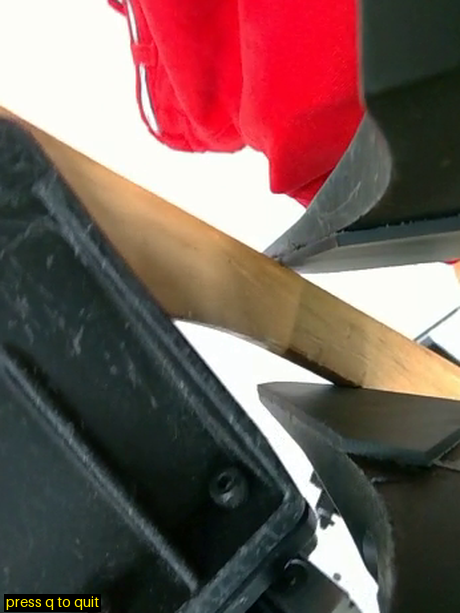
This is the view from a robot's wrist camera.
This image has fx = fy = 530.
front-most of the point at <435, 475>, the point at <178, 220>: The point at <435, 475>
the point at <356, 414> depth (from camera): 4.1 inches
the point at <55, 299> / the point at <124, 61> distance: 15.5 inches
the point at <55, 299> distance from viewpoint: 3.4 inches
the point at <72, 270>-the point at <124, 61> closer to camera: The point at <72, 270>
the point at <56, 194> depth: 3.3 inches
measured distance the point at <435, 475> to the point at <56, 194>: 2.8 inches
